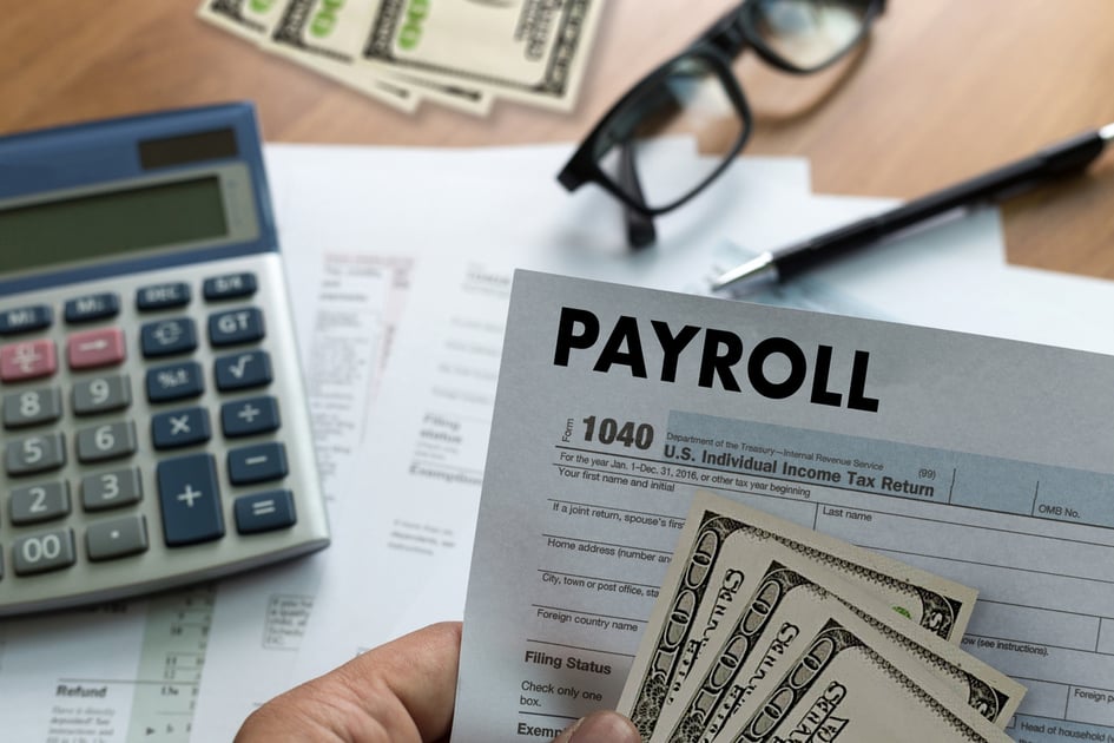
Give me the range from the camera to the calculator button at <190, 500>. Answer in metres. 0.409
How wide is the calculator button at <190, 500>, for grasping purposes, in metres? 0.016
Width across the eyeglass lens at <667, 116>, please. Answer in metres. 0.046
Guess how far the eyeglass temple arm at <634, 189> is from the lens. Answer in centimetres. 46.2
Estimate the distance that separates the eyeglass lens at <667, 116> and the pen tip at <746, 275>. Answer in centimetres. 6.7
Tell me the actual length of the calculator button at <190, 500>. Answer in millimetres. 23
